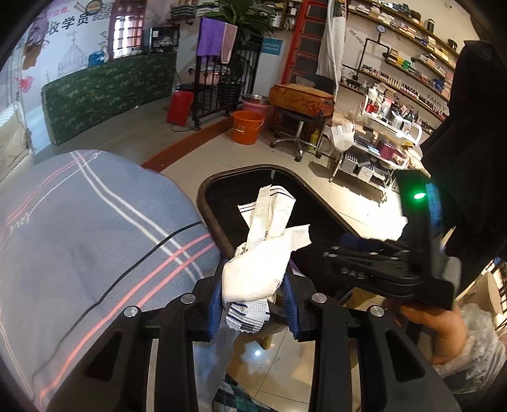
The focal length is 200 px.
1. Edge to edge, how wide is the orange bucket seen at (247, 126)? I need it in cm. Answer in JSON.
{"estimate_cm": 25.8}
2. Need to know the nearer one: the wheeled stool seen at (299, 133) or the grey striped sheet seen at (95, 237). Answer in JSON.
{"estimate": "grey striped sheet"}
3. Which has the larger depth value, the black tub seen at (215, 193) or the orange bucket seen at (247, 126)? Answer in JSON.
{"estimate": "orange bucket"}
